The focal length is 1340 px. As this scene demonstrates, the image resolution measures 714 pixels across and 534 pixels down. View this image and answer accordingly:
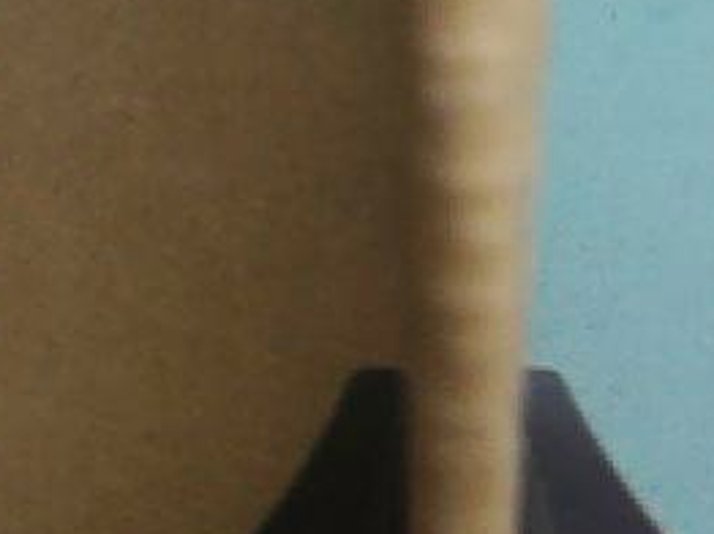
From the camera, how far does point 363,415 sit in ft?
0.358

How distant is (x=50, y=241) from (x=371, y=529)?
0.109 m

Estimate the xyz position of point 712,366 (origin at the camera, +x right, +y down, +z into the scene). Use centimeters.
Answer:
(11.9, 3.3, 45.3)

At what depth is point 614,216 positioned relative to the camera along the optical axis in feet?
1.545

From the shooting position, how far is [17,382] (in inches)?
7.73

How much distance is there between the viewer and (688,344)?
0.456m

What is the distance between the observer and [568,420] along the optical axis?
110 millimetres

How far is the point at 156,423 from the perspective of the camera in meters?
0.196

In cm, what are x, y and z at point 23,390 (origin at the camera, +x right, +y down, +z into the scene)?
(-4.7, 1.7, 19.7)

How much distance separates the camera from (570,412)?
109 millimetres

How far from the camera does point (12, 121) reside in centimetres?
18.6

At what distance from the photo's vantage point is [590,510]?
0.095 metres

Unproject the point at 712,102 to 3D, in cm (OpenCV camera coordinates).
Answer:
(13.0, -6.0, 48.2)

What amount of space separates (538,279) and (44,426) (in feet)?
0.946

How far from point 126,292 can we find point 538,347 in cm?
28.4
